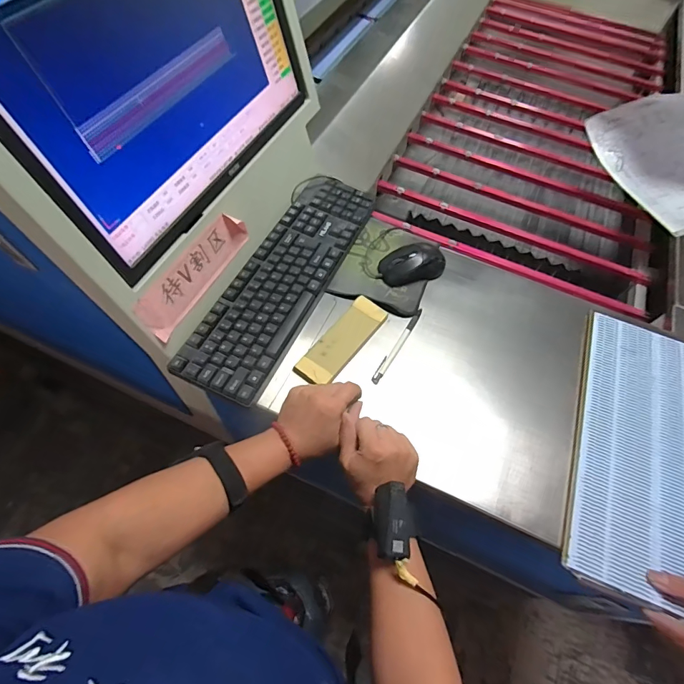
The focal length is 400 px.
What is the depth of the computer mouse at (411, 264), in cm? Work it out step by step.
Opposite edges: (377, 271), (445, 258)
True span across the view ≈ 11.0 cm
Apparent span = √((445 - 377)² + (271 - 258)²) = 69 px
Distance = focal length × true span / apparent span = 400 × 11.0 / 69 = 63.8 cm
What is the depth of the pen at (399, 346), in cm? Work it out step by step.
Opposite edges: (421, 310), (372, 383)
True span across the view ≈ 12.6 cm
Apparent span = √((421 - 372)² + (383 - 310)²) = 88 px
Distance = focal length × true span / apparent span = 400 × 12.6 / 88 = 57.3 cm
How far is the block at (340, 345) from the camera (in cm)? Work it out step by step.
Opposite edges: (376, 304), (306, 381)
True span across the view ≈ 14.6 cm
Apparent span = √((376 - 306)² + (381 - 304)²) = 104 px
Distance = focal length × true span / apparent span = 400 × 14.6 / 104 = 56.2 cm
